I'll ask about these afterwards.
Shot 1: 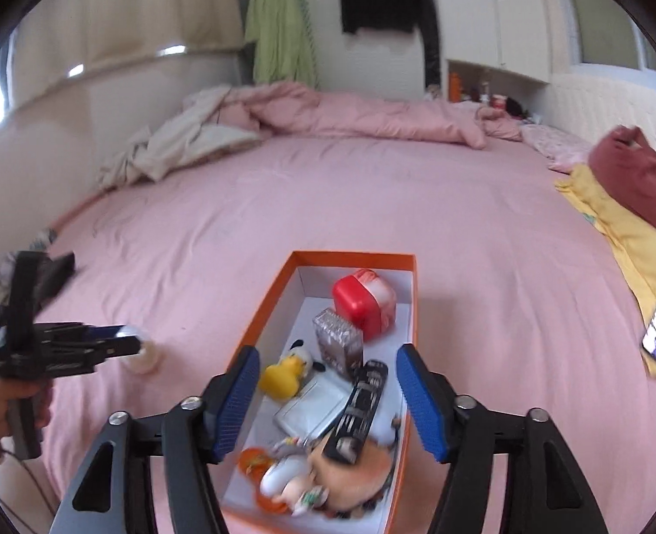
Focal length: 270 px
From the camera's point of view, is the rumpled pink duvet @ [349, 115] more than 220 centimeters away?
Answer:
No
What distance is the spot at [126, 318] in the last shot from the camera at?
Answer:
Around 29.6 centimeters
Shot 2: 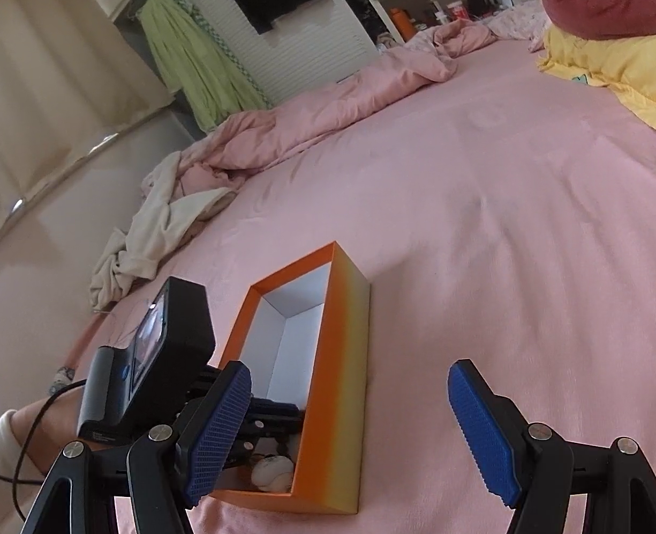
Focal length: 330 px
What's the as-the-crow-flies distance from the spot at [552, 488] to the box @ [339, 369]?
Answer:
Around 19.9 centimeters
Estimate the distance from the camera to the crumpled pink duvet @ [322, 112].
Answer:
Around 103.8 centimeters
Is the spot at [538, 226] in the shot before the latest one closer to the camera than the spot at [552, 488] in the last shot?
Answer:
No
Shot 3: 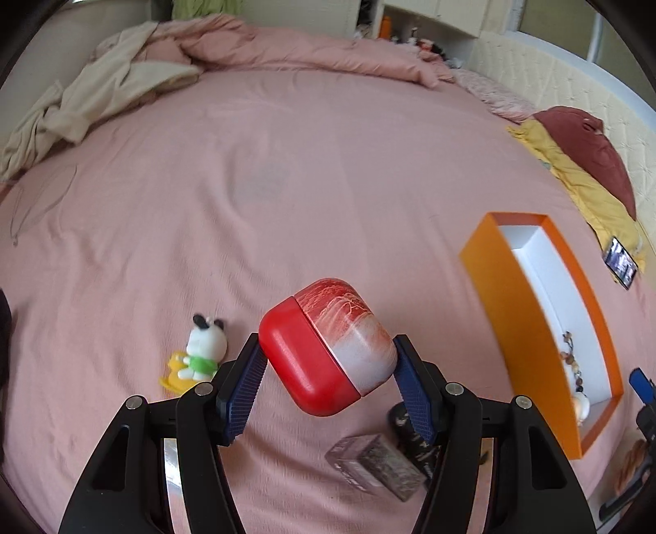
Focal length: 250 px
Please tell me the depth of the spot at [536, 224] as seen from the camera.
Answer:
Around 21.9 centimeters
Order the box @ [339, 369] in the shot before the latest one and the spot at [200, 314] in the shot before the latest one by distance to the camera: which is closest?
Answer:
The spot at [200, 314] in the shot before the latest one
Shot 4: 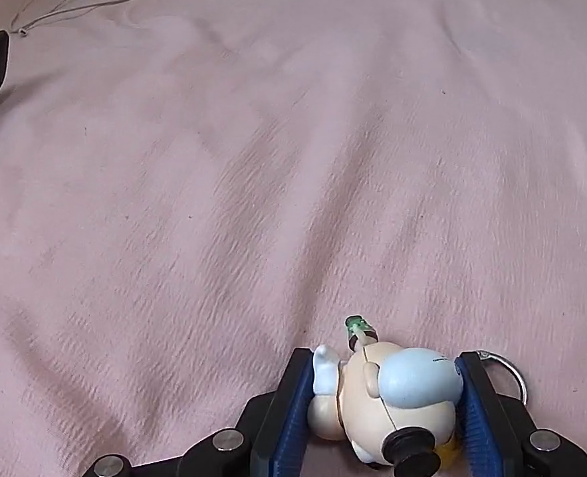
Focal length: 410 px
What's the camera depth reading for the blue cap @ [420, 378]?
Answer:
Around 8.8 centimeters
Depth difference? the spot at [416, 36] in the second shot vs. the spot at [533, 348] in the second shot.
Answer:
Around 82.1 centimeters
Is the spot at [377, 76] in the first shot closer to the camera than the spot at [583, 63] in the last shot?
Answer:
No
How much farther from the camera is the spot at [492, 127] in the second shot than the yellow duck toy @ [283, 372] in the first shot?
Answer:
26.8 centimeters
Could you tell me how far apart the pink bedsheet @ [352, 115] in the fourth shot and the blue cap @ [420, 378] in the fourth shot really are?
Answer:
Around 14.1 centimeters
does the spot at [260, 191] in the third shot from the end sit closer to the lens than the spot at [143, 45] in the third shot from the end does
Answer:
Yes
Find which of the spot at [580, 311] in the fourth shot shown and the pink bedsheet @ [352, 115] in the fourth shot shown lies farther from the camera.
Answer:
The pink bedsheet @ [352, 115] in the fourth shot shown
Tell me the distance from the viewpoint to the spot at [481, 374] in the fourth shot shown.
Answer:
Around 9.0 centimeters
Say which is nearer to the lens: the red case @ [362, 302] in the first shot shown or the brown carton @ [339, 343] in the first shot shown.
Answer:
The brown carton
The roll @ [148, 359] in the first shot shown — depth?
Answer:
Around 22.5 centimeters
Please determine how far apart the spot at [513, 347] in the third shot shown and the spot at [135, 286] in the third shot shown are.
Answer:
Around 33.7 centimeters
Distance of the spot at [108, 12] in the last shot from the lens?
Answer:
Around 35.2 centimeters
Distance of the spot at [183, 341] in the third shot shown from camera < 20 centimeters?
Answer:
Yes
